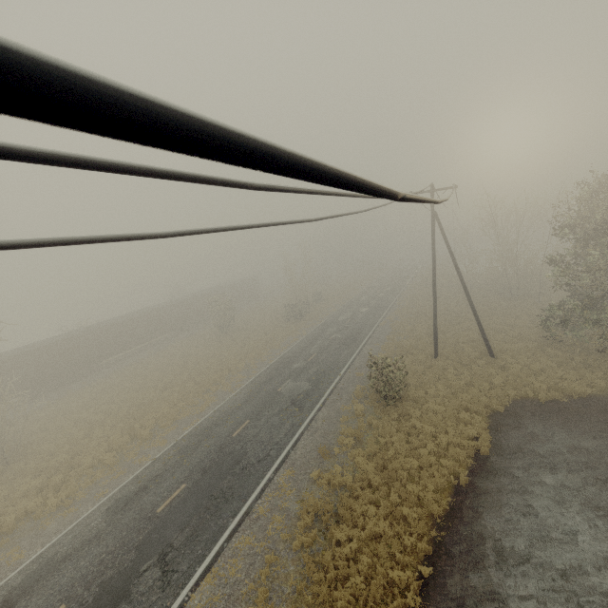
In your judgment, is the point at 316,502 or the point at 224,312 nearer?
the point at 316,502

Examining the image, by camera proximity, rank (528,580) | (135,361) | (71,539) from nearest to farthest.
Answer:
1. (528,580)
2. (71,539)
3. (135,361)

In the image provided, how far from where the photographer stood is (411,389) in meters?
18.9

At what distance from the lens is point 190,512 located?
41.5ft

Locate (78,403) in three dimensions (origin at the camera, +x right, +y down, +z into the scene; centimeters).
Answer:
(-1996, 878, 2689)

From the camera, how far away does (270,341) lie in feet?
111

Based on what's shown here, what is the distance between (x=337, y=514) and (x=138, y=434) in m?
13.8

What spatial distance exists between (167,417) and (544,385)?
77.0ft

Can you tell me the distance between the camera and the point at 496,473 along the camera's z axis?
12336 mm

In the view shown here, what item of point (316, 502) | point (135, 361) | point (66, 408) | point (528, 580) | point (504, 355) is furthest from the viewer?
point (135, 361)

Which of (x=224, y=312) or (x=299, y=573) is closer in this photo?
(x=299, y=573)

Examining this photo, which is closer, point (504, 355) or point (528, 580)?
point (528, 580)

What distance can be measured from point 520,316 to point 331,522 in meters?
25.0

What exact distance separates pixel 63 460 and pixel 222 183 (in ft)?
76.9

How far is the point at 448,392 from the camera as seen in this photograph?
1794 cm

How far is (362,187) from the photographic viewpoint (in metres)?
1.25

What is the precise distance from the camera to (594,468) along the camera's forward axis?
11750mm

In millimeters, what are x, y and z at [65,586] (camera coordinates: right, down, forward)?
(-8265, 9776, 10516)

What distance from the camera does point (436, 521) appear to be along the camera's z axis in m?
10.8
